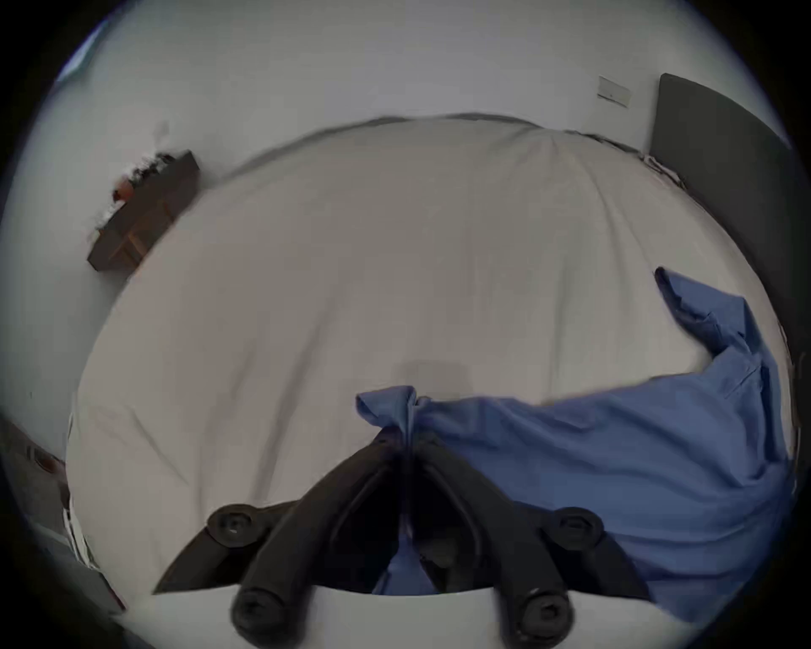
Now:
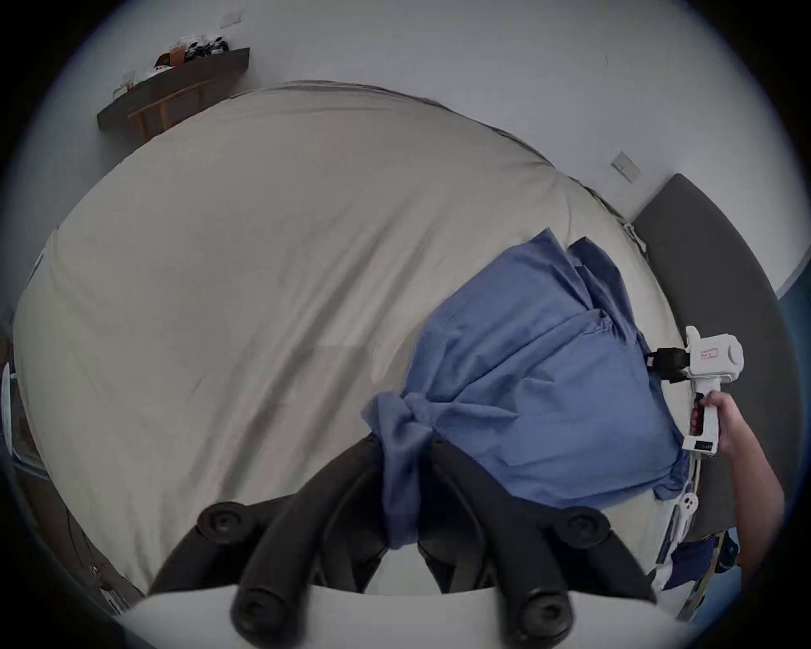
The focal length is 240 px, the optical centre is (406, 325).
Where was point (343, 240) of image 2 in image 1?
[245, 433]
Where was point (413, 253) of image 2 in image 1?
[340, 432]
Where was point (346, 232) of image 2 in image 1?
[248, 416]
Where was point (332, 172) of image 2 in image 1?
[240, 296]
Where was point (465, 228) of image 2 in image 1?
[438, 314]
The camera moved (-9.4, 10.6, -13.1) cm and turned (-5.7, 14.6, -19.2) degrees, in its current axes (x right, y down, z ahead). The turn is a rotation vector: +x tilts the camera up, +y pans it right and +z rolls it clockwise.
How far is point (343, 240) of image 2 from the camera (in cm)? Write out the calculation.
In image 1: (245, 433)
Lens distortion: too large to triangulate
Estimated depth ~ 23.4 cm
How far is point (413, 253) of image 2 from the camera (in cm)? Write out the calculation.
In image 1: (340, 432)
Lens distortion: too large to triangulate
Estimated depth ~ 25.0 cm
